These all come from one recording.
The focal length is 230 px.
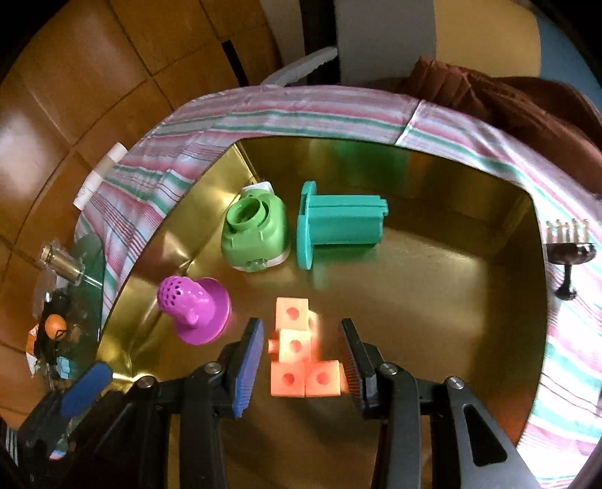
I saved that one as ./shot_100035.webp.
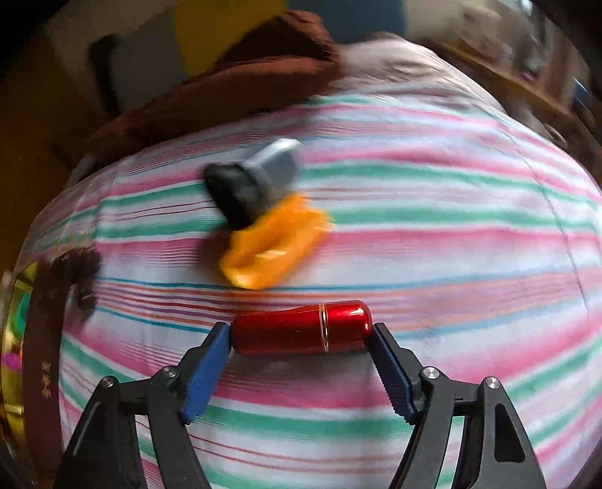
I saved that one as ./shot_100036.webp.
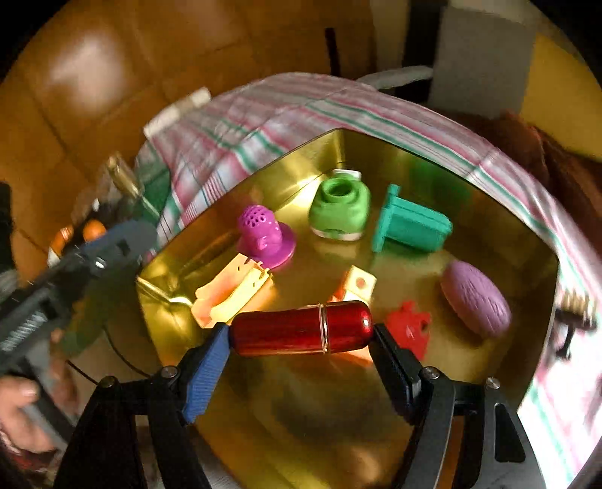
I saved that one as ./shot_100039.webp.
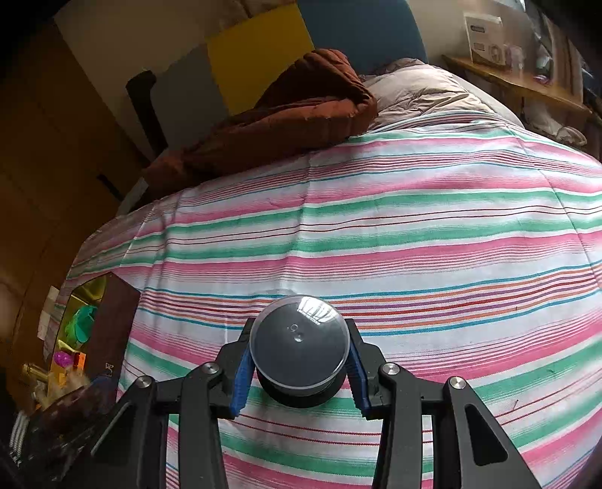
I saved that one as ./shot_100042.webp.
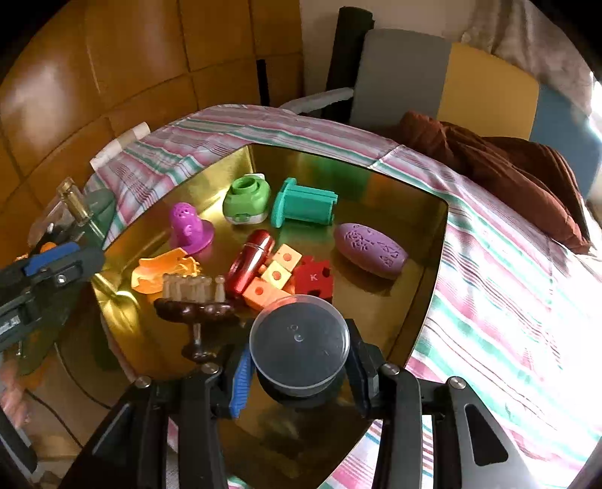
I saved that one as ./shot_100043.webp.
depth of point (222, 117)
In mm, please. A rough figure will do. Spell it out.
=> five hundred fifty-three millimetres
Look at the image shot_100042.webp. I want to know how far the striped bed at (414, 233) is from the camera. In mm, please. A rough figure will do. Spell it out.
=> one hundred eighty-four millimetres
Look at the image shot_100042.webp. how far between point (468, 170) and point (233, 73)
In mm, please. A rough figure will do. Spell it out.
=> eight hundred seventeen millimetres
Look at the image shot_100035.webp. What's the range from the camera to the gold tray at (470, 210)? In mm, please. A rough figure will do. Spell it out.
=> one hundred forty-seven millimetres
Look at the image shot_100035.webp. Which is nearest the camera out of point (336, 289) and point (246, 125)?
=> point (336, 289)
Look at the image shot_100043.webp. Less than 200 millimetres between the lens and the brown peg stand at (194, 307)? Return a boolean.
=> true
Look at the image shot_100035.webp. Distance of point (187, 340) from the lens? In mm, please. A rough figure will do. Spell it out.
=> one hundred sixty millimetres
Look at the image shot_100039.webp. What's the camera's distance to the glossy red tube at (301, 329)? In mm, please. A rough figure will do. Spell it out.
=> one hundred three millimetres
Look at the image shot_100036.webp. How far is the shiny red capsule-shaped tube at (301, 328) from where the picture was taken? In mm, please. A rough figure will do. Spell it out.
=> one hundred five millimetres
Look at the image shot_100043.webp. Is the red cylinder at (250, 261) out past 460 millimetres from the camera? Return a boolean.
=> false
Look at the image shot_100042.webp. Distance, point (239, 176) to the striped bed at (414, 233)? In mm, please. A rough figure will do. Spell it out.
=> two hundred seventy-one millimetres
